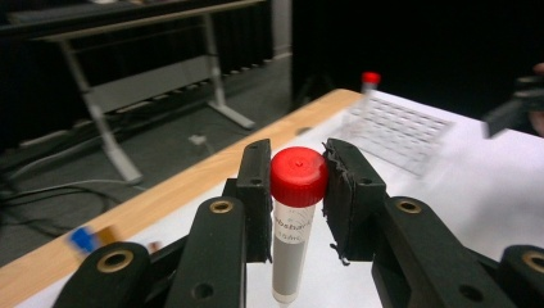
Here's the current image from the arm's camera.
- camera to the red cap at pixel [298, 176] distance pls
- 0.3 feet
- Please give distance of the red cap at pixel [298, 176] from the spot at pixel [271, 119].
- 5.8 feet
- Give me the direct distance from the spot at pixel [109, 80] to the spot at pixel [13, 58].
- 1.5 feet
